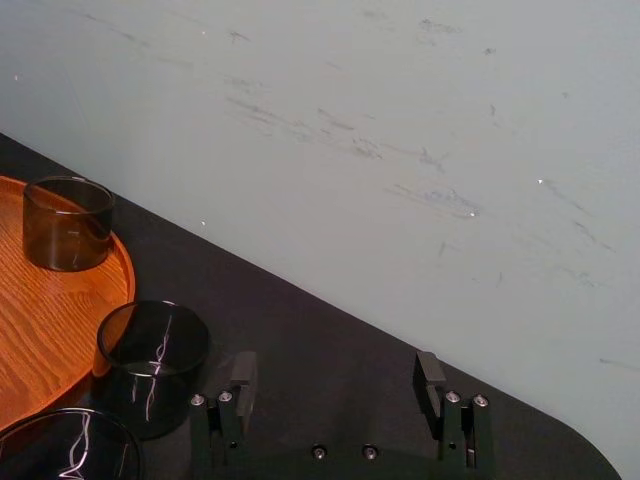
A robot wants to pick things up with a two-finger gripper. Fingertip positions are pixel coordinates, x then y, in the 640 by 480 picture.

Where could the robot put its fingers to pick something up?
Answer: [[5, 217], [123, 227]]

